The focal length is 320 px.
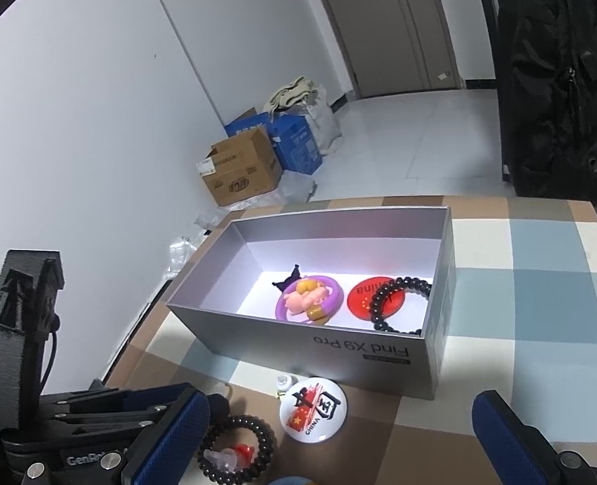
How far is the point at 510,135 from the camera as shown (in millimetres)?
387

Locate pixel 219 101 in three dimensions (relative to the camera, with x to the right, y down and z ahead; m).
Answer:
(-0.374, -0.657, 1.322)

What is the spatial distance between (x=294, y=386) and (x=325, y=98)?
62.47 inches

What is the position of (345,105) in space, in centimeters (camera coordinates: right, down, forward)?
(33.1, -110.1, 232.6)

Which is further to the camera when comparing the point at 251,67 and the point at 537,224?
the point at 251,67

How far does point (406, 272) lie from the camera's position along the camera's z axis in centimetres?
21.7

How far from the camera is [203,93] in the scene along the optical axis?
123.7cm

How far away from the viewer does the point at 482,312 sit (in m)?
0.172

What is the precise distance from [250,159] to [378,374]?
41.75 inches

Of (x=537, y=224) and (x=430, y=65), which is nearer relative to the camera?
(x=537, y=224)

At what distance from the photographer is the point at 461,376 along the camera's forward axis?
147mm

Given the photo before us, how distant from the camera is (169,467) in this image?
0.216 ft

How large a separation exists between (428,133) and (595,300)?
148.3cm

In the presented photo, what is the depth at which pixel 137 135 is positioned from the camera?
3.272 feet

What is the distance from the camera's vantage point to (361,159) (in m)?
1.417

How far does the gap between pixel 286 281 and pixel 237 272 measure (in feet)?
0.167

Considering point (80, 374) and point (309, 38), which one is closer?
point (80, 374)
